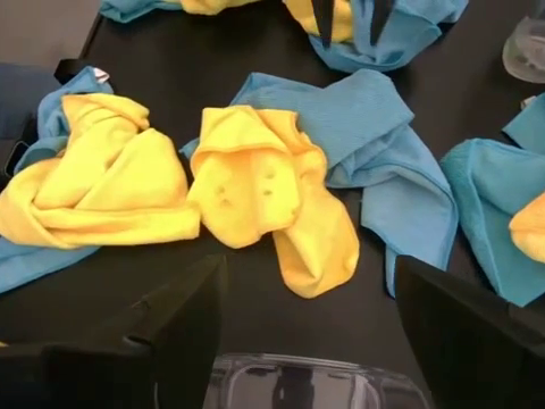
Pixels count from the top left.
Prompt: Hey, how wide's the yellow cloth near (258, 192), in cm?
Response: 14.0 centimetres.

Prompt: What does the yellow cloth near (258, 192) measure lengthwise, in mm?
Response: 233 millimetres.

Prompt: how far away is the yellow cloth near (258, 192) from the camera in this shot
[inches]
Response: 14.5 inches.

